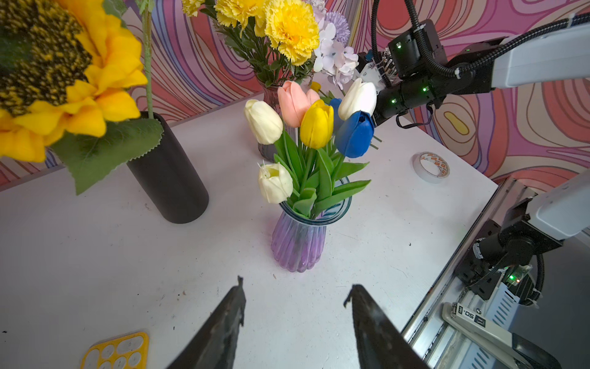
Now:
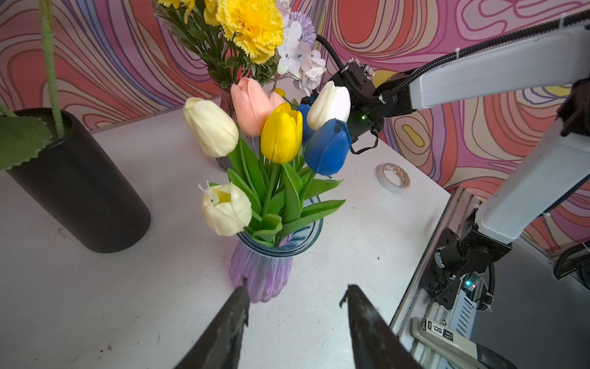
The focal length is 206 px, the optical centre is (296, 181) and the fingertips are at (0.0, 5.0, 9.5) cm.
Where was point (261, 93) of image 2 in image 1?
[300, 93]
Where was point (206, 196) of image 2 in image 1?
[262, 172]
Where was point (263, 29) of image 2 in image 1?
[302, 36]
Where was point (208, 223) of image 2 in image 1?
[262, 192]
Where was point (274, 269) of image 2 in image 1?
[309, 243]
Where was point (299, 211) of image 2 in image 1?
[330, 190]
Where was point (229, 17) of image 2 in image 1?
[274, 30]
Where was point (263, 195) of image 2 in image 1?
[301, 176]
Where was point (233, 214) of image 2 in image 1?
[280, 185]
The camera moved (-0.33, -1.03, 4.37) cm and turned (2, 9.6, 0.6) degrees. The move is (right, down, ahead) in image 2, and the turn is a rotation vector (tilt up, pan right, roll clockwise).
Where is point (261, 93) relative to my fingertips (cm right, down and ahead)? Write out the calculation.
Same point in image 1: (300, 93)
Lens distortion: small
With the camera's turn undone = (300, 93) rotated by (-2, -9.6, -0.6) degrees = (265, 101)
Disparity in y = 101 - 93 = 8 px, too small to triangulate
Depth by eye ≈ 16.7 cm
Right of the camera ≈ -2.8 cm
Down from the camera ≈ -6.6 cm
Offset = (right, down, depth) - fingertips = (-2.8, -6.6, 16.7) - (0.0, 5.0, 9.5) = (-2.8, -11.6, 7.2) cm
Between the fingers? no
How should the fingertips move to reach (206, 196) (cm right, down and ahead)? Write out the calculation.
Same point in image 1: (262, 172)
Lens distortion: small
With the camera's turn undone = (262, 172) rotated by (-2, -9.6, -0.6) degrees = (225, 180)
Disparity in x = 225 - 206 = 19 px
Pixels from centre = 225 - 296 = -71 px
Depth = (focal length * move right - pixels from centre * move ahead) / disparity = (206 * (-0.33) - (-71) * 4.37) / 19 = (-67.98 - (-310.27)) / 19 = 242.29 / 19 = 12.8 cm
Right of the camera = (x - centre x) * depth / focal length = (206 - 296) * 12.8 / 206 = -5.6 cm
Down from the camera = (y - centre y) * depth / focal length = (196 - 181) * 12.8 / 206 = 0.9 cm
Offset = (right, down, depth) - fingertips = (-5.6, 0.9, 12.8) - (0.0, 5.0, 9.5) = (-5.6, -4.1, 3.3) cm
Between the fingers? no
